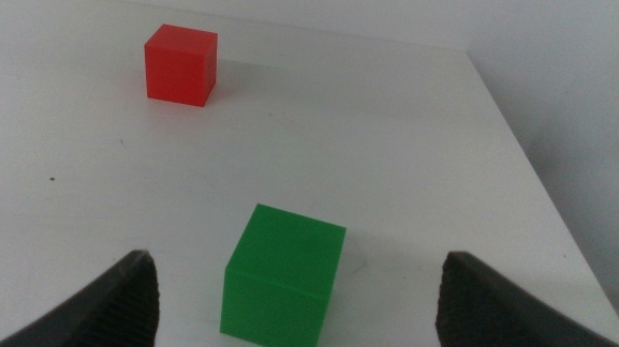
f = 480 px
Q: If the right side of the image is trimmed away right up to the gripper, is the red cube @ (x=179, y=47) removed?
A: no
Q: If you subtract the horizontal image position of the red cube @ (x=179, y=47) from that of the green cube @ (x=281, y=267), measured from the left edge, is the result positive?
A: yes
